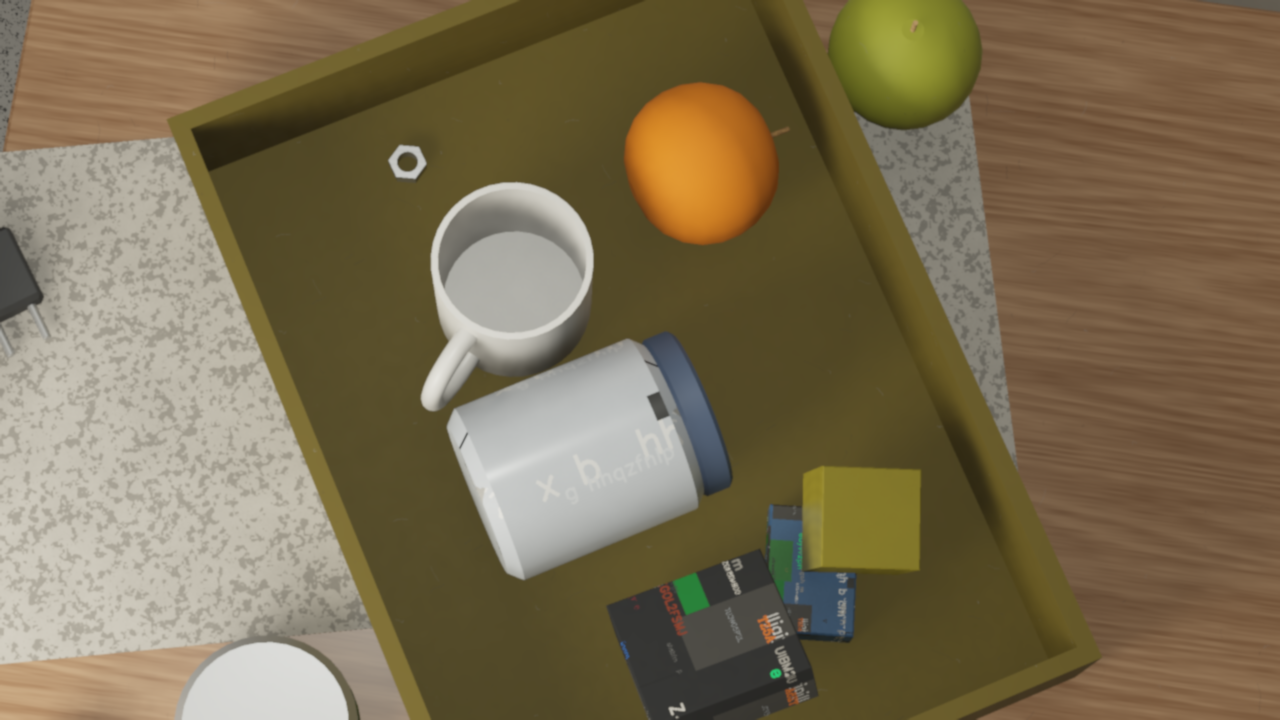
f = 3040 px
Question: At what distance from the camera does the jar at pixel (590, 453) appear in feet? Number only.
Answer: 5

Question: distance camera the mug at pixel (508, 286)
Report lengths in feet. Number only.
Answer: 5

Question: the depth at the box at pixel (714, 645) in feet? Number only.
Answer: 5

Question: Camera-to-nut at pixel (407, 153) range in feet? Number only.
Answer: 5

Question: Say the depth of the point at (153, 669). Report lengths in feet. Number only.
Answer: 5

